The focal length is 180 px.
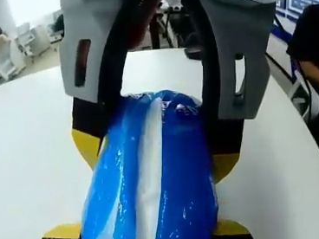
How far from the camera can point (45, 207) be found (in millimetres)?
168

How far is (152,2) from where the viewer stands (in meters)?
0.084

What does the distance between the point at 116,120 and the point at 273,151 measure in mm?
204

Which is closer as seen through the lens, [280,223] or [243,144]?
[280,223]

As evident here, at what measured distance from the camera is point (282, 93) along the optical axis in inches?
11.72

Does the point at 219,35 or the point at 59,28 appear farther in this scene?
the point at 59,28

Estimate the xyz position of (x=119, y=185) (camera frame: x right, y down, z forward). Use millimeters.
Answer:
(-18, 30, 79)

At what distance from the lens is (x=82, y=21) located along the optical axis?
7.1cm

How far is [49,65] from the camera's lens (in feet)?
9.061

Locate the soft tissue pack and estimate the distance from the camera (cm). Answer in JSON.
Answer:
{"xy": [151, 201], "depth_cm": 7.4}

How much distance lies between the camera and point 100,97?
95 mm

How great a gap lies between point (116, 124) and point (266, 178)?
0.581 ft

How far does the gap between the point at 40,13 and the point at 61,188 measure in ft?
17.335

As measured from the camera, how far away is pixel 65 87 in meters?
0.093

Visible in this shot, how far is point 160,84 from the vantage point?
33.4cm

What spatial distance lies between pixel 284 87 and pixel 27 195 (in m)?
2.176

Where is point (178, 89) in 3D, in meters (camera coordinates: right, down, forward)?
(0.033, -0.052, 0.316)

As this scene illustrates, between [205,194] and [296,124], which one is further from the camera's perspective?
[296,124]
